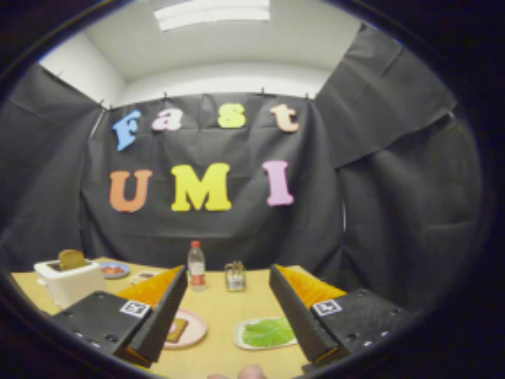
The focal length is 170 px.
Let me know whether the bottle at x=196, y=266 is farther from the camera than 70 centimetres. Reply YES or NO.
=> NO
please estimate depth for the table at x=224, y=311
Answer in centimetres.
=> 38.1
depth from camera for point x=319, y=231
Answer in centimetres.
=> 97.7
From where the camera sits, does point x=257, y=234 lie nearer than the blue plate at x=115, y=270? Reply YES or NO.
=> NO
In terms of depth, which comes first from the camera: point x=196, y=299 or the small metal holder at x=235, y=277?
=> point x=196, y=299
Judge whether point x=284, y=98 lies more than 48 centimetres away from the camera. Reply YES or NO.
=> YES
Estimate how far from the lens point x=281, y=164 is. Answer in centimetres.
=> 106.7
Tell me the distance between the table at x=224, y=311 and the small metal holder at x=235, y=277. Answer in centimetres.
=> 17.7
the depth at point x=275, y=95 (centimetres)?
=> 120.0
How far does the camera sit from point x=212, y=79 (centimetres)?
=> 125.6
